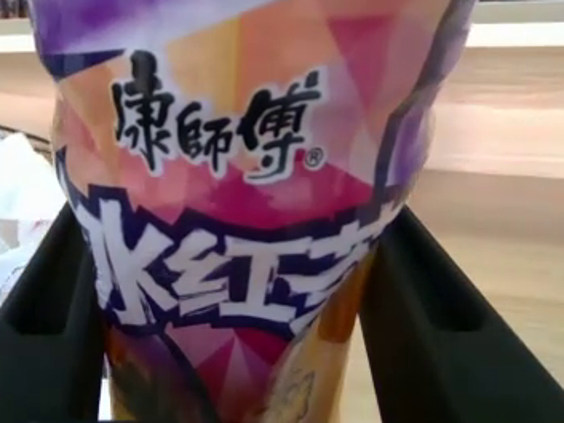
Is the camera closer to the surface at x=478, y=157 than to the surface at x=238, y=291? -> no
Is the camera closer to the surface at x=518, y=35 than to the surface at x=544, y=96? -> yes
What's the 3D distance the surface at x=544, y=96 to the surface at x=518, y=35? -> 119 mm
